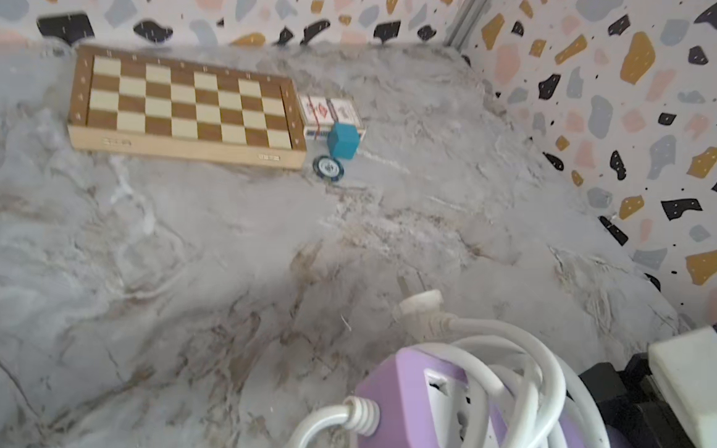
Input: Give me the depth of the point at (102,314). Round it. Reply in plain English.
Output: From the lens, the point at (102,314) is about 12 in away.
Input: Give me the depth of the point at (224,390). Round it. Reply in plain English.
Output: From the lens, the point at (224,390) is about 13 in away.
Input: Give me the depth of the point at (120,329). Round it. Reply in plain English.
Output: From the lens, the point at (120,329) is about 12 in away.
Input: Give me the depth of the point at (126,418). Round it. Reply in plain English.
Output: From the lens, the point at (126,418) is about 11 in away.
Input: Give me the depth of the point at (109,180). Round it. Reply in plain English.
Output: From the lens, the point at (109,180) is about 15 in away.
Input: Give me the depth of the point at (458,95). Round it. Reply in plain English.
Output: From the lens, the point at (458,95) is about 29 in away.
